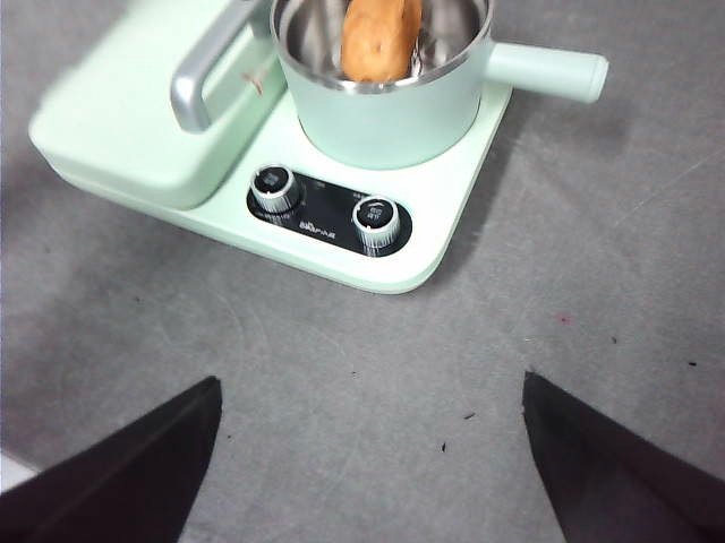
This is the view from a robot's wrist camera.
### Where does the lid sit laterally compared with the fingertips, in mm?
Roughly 212 millimeters to the left.

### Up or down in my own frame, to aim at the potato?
Direction: up.

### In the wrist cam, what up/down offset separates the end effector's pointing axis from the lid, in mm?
The lid is 30 millimeters up.

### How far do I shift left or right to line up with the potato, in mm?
Looks like 6 millimeters to the right.

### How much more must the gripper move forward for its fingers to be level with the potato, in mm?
294 millimeters from the fingertips.

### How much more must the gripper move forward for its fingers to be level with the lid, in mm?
317 millimeters forward.

